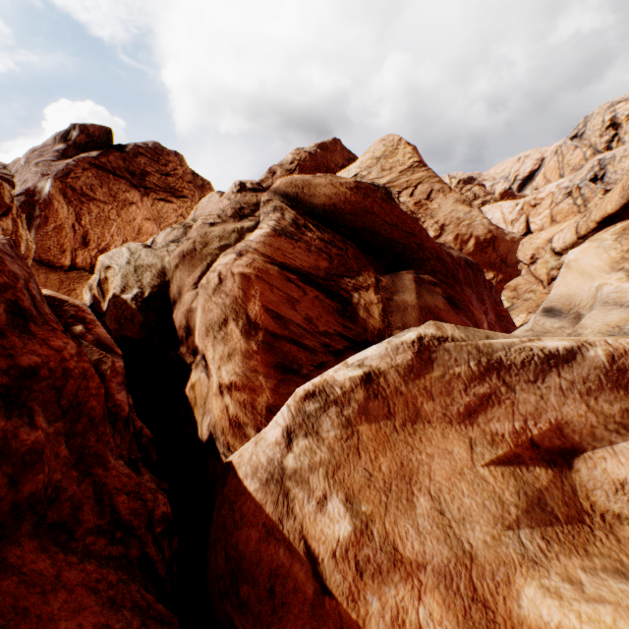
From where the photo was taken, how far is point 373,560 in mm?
3301

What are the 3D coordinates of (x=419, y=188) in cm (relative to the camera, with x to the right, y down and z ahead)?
(1279, -1544, 3844)

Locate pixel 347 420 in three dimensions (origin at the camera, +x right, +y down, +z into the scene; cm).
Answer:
(43, 137, 408)

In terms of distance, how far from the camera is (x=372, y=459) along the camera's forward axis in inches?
152

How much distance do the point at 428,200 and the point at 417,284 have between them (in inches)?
1317

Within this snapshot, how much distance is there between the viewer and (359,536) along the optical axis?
338cm

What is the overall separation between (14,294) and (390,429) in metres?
4.81

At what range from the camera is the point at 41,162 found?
2612cm

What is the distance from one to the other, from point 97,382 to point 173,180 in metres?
33.9

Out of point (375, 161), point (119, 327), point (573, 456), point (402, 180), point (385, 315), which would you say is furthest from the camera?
point (375, 161)

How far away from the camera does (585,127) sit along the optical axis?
7950cm

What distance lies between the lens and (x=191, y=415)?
27.2 feet

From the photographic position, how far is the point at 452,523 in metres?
3.45

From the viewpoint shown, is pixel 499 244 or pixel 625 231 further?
pixel 499 244

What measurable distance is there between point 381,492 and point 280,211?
847 centimetres

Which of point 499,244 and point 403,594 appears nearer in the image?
point 403,594

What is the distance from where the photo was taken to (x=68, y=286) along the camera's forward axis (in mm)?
25250

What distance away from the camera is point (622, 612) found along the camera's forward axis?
279 cm

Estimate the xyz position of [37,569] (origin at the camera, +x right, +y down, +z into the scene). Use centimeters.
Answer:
(-247, 227, 280)

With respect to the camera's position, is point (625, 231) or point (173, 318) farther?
point (173, 318)

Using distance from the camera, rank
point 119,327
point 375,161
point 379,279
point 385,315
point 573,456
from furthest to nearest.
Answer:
point 375,161, point 119,327, point 379,279, point 385,315, point 573,456

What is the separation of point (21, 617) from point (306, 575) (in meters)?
2.40

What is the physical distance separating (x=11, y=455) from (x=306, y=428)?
117 inches
